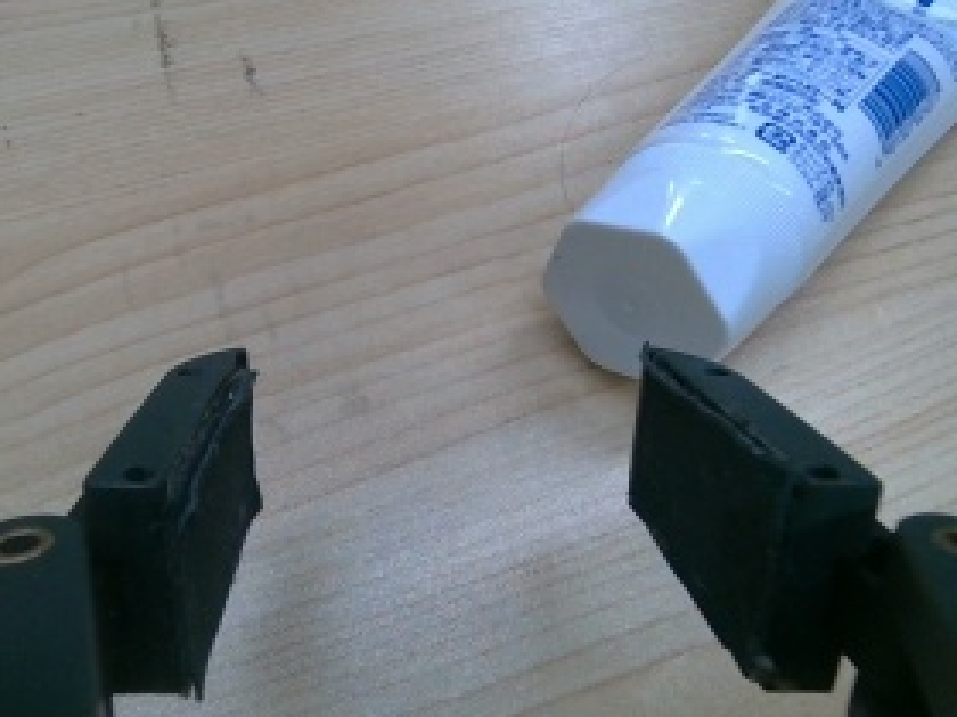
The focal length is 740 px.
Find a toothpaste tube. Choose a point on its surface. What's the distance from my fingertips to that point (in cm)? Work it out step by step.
Where the fingertips would meet: pixel (433, 411), depth ≈ 11.4 cm
Toothpaste tube: pixel (791, 141), depth ≈ 12.9 cm
Forward = object depth - fingertip depth = 12.9 - 11.4 = 1.5 cm
Right of the fingertips ≈ 6.4 cm
Down from the fingertips ≈ -4.6 cm
Total distance = √(forward² + right² + down²) = √(1.5² + 6.4² + (-4.6)²) = 8.0 cm
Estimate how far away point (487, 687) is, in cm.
12.2
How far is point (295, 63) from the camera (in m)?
0.20
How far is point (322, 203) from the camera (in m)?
0.17
